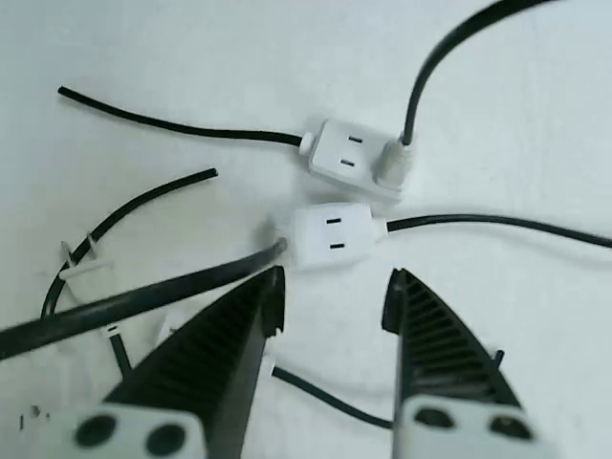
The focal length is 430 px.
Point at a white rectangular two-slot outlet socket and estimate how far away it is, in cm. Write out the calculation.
Position in the image: (333, 235)
Edge pixels: (290, 240), (387, 226)
Size in the image = sqrt((387 - 290)^2 + (240 - 226)^2) = 98 px
True size: about 4.9 cm
Depth = focal length * true size / size in the image = 430 * 4.9 / 98 = 21.5 cm
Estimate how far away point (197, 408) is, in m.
0.08
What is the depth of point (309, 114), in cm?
22.7
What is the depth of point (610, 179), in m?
0.21
